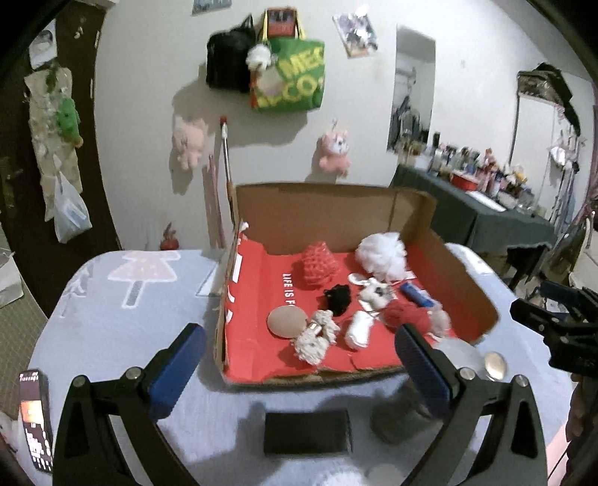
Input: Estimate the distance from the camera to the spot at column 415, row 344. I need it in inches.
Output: The spot at column 415, row 344 sits about 3.3 inches away.
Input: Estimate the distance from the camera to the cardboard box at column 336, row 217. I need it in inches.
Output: The cardboard box at column 336, row 217 sits about 15.6 inches away.
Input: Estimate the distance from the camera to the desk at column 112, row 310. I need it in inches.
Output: The desk at column 112, row 310 sits about 10.8 inches away.
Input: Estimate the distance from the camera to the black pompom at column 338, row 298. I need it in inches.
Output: The black pompom at column 338, row 298 sits about 11.7 inches away.
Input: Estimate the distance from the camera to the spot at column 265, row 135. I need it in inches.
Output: The spot at column 265, row 135 sits about 41.0 inches away.
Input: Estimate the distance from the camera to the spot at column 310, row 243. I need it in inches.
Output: The spot at column 310, row 243 sits about 16.6 inches away.
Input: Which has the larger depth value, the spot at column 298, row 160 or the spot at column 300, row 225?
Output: The spot at column 298, row 160 is deeper.
